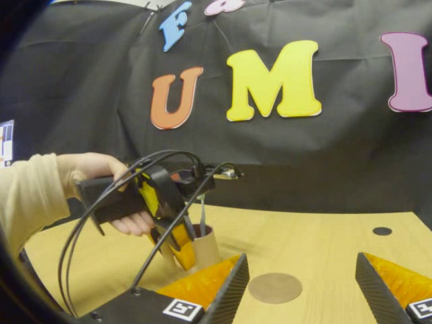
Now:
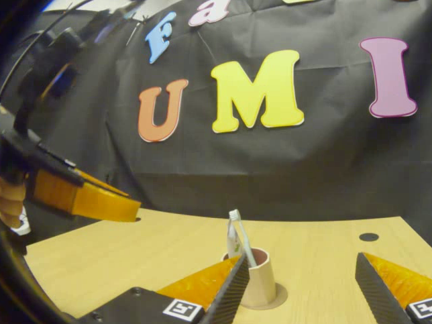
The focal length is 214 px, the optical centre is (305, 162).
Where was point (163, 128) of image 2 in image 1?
[176, 115]
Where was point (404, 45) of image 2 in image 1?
[424, 41]
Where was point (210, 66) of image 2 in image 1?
[226, 54]
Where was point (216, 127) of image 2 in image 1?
[230, 116]
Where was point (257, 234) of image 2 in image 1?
[269, 225]
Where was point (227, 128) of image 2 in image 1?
[242, 116]
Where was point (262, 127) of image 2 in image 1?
[278, 116]
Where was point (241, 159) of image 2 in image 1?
[255, 149]
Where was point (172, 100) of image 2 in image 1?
[186, 87]
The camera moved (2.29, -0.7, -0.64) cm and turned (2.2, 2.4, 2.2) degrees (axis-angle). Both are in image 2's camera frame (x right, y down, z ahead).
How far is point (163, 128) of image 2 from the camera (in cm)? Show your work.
Match in image 1: (176, 115)
Lens distortion: too large to triangulate
Estimated depth ~ 79.1 cm
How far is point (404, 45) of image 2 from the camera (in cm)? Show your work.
Match in image 1: (424, 41)
Lens distortion: too large to triangulate
Estimated depth ~ 56.3 cm
